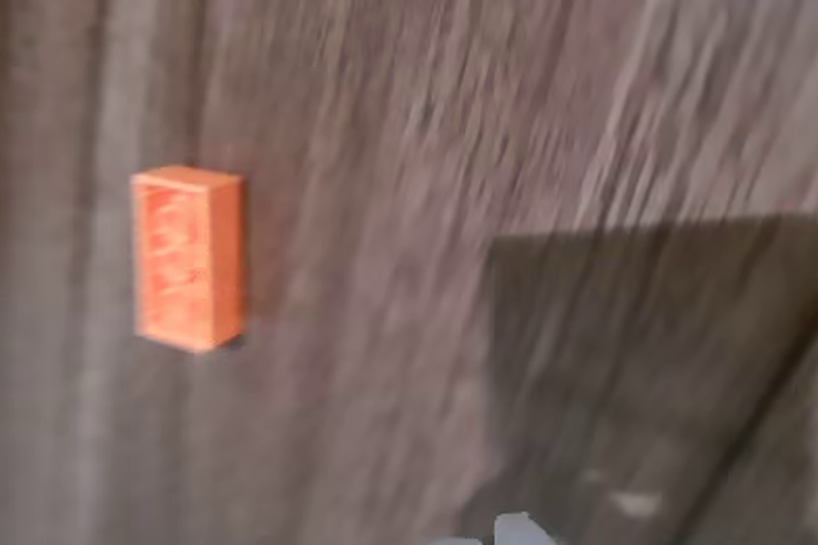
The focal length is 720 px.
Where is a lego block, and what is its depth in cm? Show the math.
Location: (186, 257)
Edges: (133, 260), (244, 258)
Size in the image = √((244 − 133)² + (260 − 258)²) = 111 px
Real size ≈ 2.1 cm
Depth = focal length × real size / size in the image = 720 × 2.1 / 111 = 13.6 cm
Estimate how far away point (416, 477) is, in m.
0.141
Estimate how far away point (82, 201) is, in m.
0.157
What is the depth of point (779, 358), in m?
0.109
